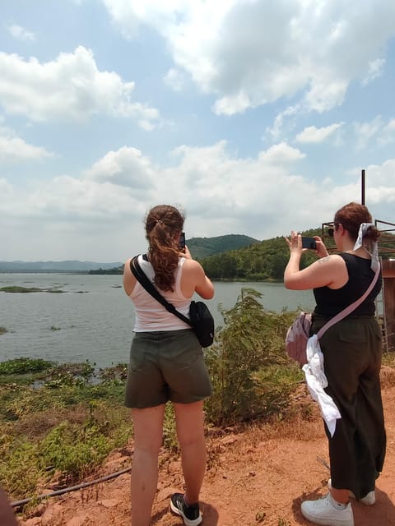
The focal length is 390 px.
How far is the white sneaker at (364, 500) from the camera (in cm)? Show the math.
Edges: (328, 486), (376, 499)
Physical size across the view ≈ 39.0 cm
Apparent size = √((376 − 328)² + (499 − 486)²) = 50 px
Distance from the camera = focal length × physical size ÷ apparent size = 390 × 39.0 ÷ 50 = 304.2 cm
